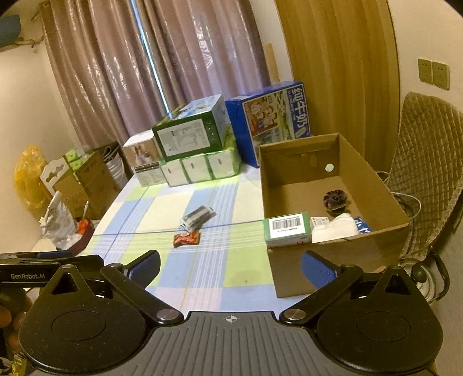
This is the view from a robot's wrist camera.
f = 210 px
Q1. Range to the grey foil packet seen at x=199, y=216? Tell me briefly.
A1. Estimated at 542 millimeters.

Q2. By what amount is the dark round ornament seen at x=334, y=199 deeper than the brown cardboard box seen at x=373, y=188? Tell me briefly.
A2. 102 millimeters behind.

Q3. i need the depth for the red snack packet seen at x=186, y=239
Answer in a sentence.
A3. It's 503 millimeters away.

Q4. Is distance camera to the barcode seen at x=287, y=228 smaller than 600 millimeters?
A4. Yes

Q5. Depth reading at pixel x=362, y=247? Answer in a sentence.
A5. I'd estimate 248 millimeters.

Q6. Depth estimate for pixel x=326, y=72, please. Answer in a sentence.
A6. The camera is 658 millimeters from pixel x=326, y=72.

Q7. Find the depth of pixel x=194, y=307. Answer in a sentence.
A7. It's roughly 361 millimeters from the lens.

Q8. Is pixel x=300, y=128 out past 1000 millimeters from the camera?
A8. No

